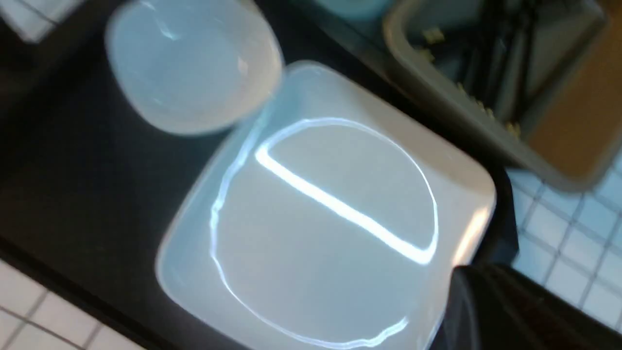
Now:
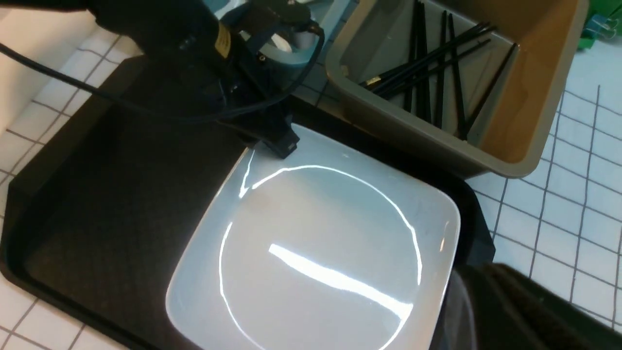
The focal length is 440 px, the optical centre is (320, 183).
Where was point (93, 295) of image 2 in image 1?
[59, 255]
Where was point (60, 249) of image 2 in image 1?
[21, 196]
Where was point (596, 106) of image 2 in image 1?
out of view
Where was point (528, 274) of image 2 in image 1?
[542, 281]
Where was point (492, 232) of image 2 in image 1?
[516, 230]
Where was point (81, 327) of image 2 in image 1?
[46, 290]
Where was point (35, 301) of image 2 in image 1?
out of view
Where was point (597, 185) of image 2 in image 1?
out of view
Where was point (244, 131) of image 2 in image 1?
moved
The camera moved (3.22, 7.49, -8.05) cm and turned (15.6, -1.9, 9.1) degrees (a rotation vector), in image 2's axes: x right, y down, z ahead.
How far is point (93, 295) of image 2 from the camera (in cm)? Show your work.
In image 1: (59, 255)
Lens distortion: small
Corrected for the turn = (59, 255) rotated by (-15.6, 1.9, -9.1) degrees = (79, 428)
Shift in y = 428 − 295 = 133 px
Pixels from centre = 428 − 183 = 245 px
Depth = (focal length × move down − pixels from centre × move ahead) ÷ shift = (440 × 7.49 − 245 × (-8.05)) ÷ 133 = (3295.6 − (-1972.25)) ÷ 133 = 5267.85 ÷ 133 = 39.6 cm
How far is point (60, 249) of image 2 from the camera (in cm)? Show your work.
In image 1: (21, 196)
Lens distortion: small
Corrected for the turn = (21, 196) rotated by (-15.6, 1.9, -9.1) degrees = (40, 367)
Shift in y = 367 − 249 = 118 px
Pixels from centre = 367 − 183 = 184 px
Depth = (focal length × move down − pixels from centre × move ahead) ÷ shift = (440 × 7.49 − 184 × (-8.05)) ÷ 118 = (3295.6 − (-1481.2)) ÷ 118 = 4776.8 ÷ 118 = 40.5 cm
